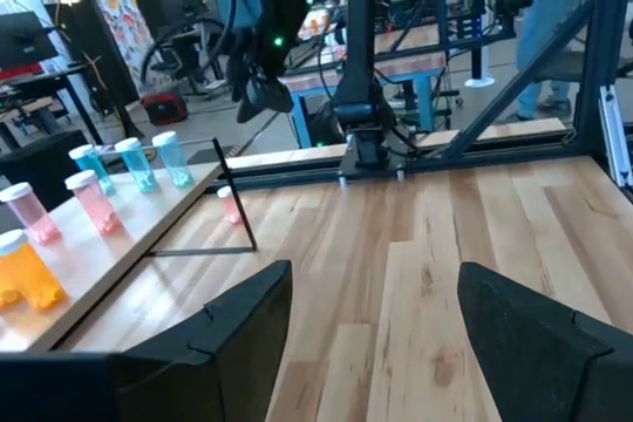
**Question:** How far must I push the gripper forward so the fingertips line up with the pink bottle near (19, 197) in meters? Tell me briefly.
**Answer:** Still 0.259 metres.

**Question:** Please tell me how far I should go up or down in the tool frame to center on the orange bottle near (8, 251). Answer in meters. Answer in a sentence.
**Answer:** Move 0.061 metres down.

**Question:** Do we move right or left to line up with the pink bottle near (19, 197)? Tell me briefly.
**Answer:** From what I can see, left.

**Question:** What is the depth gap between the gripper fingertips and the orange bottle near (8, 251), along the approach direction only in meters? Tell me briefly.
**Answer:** Estimated 0.145 metres.

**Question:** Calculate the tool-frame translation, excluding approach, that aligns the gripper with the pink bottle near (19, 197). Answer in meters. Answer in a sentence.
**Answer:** Go 0.338 metres left and 0.056 metres down.

